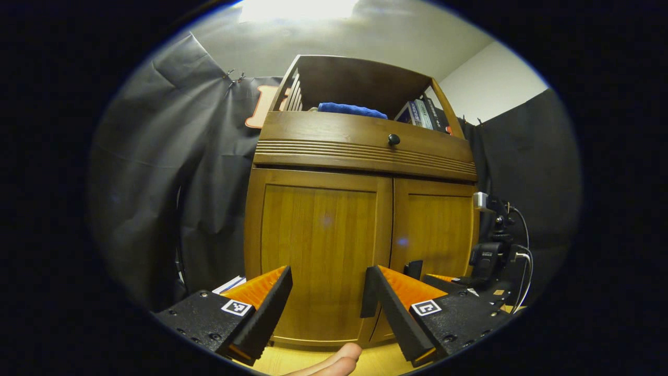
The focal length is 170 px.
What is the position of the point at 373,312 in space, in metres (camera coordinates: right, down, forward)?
(0.079, 0.267, 0.234)

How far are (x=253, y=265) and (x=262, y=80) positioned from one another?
100.2 cm

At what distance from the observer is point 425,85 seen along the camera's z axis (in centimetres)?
48.8

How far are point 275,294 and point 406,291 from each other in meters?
0.09

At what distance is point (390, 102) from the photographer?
25.00 inches

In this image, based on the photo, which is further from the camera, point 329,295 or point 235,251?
point 235,251

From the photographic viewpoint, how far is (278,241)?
0.27 meters

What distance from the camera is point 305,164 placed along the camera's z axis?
297 millimetres

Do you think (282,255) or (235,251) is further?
(235,251)

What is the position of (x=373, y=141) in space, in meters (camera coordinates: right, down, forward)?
(0.083, -0.114, 0.322)

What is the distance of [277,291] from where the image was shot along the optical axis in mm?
98

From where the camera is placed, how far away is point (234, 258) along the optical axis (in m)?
0.58

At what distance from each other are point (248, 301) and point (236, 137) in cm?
78.0

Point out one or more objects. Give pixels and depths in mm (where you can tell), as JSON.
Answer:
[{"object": "blue cloth", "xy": [344, 109], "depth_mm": 358}, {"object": "stand", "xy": [490, 250]}, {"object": "light wooden floor", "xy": [376, 363]}, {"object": "black knob", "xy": [394, 139], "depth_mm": 307}]

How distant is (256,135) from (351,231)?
2.143 ft

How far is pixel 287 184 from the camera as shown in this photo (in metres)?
0.29

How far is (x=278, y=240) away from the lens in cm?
27.2

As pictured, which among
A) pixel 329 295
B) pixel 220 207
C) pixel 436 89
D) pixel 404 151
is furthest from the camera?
pixel 220 207
